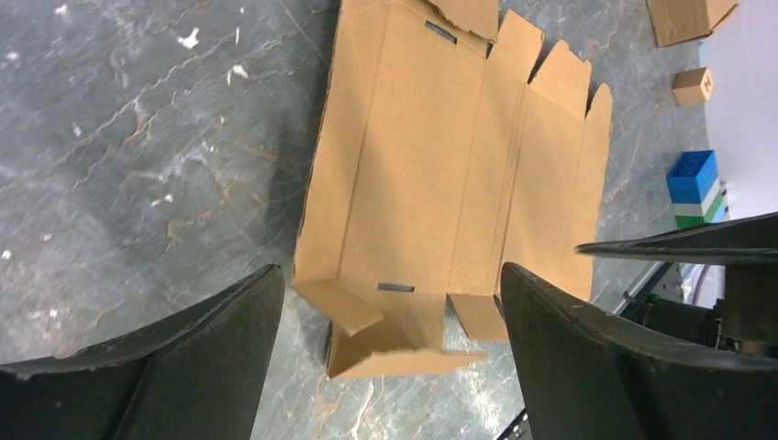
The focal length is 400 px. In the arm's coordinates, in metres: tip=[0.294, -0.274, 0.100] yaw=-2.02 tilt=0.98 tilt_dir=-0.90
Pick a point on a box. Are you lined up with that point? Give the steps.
Box: at (433, 205)
Spot straight below the gripper: (311, 251)
Error right in the picture ≈ 0.095 m
Error up in the picture ≈ 0.025 m
Picture right, in the arm's axes = (cos(yaw), sin(yaw)) = (cos(-2.02), sin(-2.02)) = (-0.434, -0.901)
Picture up, in the arm's axes = (-sin(yaw), cos(yaw)) = (0.901, -0.434)
Move = error right × picture right + error up × picture up = 0.095 × (-0.434, -0.901) + 0.025 × (0.901, -0.434) = (-0.019, -0.096) m
New position = tip + move = (0.294, -0.274) + (-0.019, -0.096) = (0.275, -0.370) m
Length of the move = √((-0.019)² + (-0.096)²) = 0.098 m
Lined up (within 0.02 m)? 0.098 ≥ 0.02, so no
